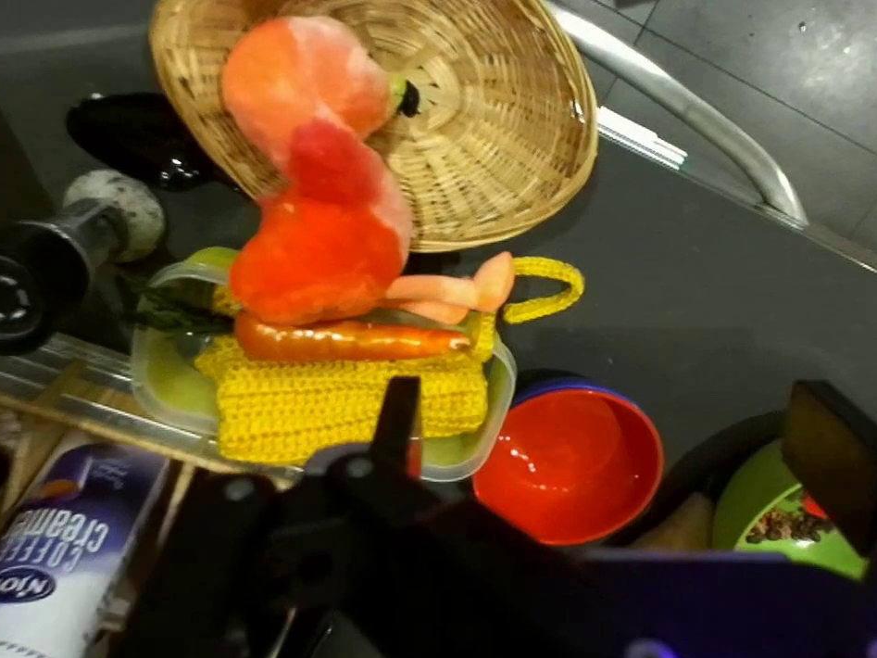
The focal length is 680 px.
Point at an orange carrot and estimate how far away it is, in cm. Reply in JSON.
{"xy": [338, 341], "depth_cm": 39.4}
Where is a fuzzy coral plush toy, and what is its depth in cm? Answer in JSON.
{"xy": [309, 95], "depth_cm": 34.8}
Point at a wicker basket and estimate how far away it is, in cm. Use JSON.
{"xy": [491, 158], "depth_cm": 42.1}
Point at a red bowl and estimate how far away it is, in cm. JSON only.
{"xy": [569, 475], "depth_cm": 55.1}
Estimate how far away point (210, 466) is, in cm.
42.9
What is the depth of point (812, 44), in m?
1.24
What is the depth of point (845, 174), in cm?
134.5
